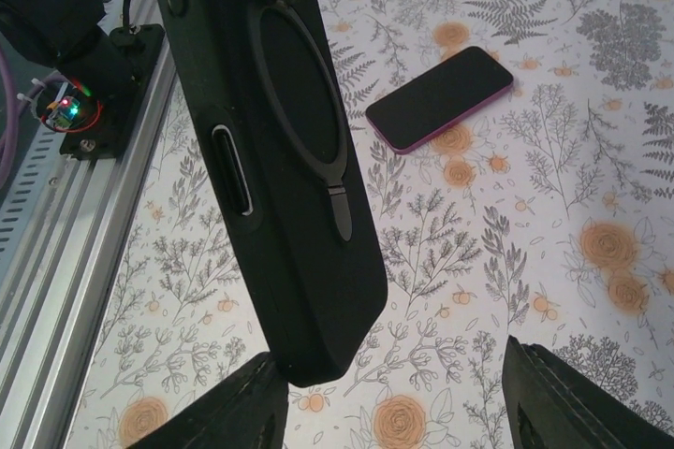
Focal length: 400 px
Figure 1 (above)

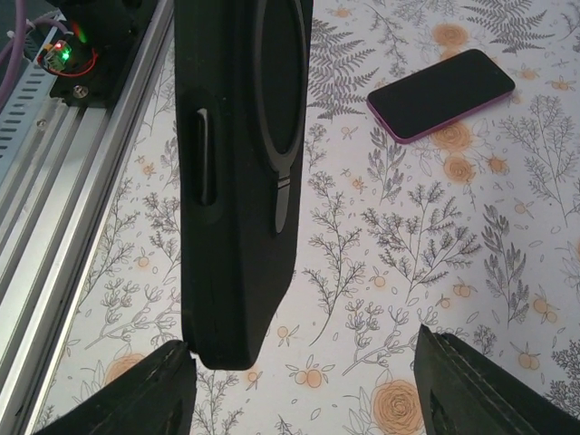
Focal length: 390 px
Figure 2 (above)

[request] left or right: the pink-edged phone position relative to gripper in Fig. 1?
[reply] Right.
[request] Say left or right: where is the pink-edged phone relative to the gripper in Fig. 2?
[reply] Right.
